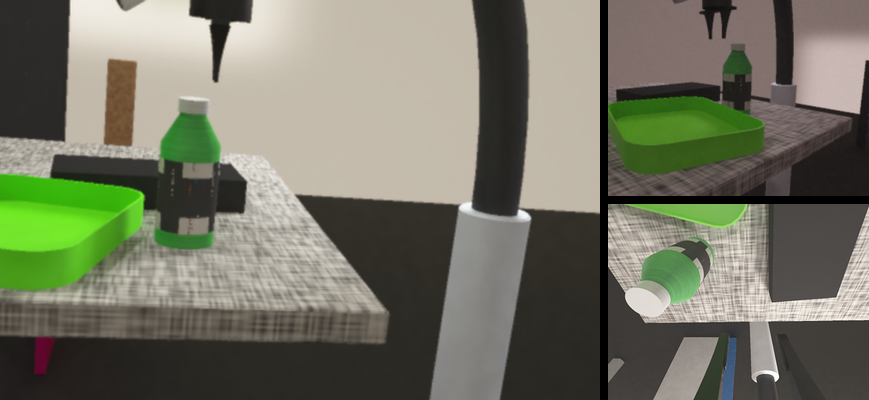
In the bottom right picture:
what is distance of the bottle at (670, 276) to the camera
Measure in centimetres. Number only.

12.0

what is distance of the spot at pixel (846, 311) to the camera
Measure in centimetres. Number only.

27.7

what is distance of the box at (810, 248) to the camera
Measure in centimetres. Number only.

17.2

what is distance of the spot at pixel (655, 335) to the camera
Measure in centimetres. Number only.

180.6

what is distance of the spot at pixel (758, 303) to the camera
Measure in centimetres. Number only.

27.7

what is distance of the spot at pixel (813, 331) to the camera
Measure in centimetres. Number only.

161.6

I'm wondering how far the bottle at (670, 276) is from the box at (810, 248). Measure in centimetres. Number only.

17.6

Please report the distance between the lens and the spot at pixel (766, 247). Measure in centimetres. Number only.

21.1

